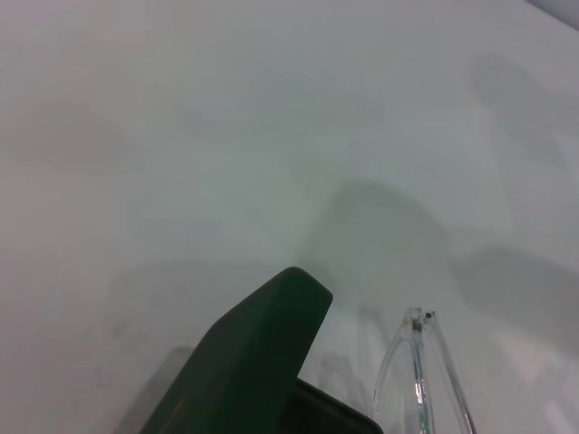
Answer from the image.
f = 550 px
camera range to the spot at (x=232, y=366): 14.3 centimetres.
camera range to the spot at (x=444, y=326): 27.4 centimetres.
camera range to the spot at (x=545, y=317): 29.7 centimetres.
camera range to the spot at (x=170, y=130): 30.9 centimetres.
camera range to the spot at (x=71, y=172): 27.1 centimetres.
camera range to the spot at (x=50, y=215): 25.1 centimetres.
